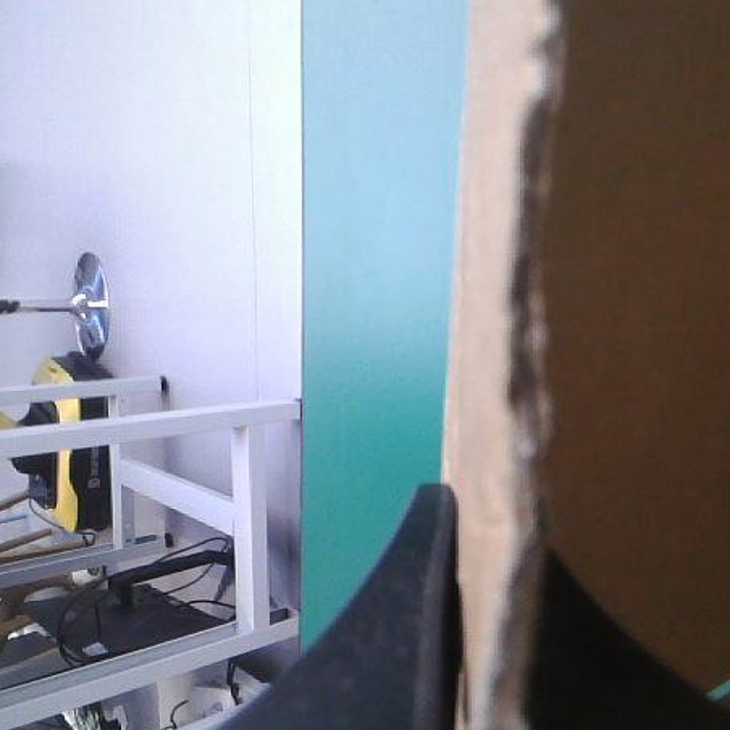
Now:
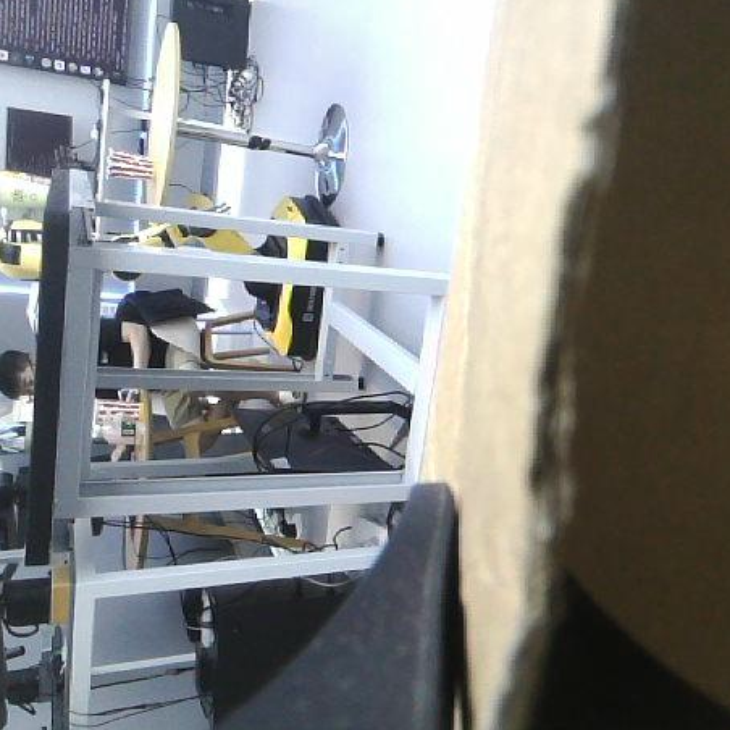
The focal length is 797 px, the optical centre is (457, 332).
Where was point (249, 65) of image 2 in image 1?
out of view
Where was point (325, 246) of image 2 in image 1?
[101, 401]
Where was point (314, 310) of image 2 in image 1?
[99, 474]
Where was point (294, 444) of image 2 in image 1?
[107, 625]
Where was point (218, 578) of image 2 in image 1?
out of view
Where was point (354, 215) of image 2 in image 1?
[128, 363]
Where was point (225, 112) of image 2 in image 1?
out of view
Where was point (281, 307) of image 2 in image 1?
[61, 478]
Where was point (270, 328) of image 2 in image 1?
[51, 505]
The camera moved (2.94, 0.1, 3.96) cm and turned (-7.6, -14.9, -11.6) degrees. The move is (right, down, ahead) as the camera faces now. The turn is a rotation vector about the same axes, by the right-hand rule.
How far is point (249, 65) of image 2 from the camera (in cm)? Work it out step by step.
Same point in image 1: out of view, so can't triangulate
Estimated depth ≈ 485.8 cm
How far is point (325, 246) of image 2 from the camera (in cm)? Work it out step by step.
Same point in image 1: (101, 401)
Lens distortion: small
With the camera's turn undone = (101, 401) rotated by (7.6, 14.9, 11.6) degrees = (331, 246)
Disparity in x = 331 − 325 = 6 px, too small to triangulate
Estimated depth ≈ 337.4 cm
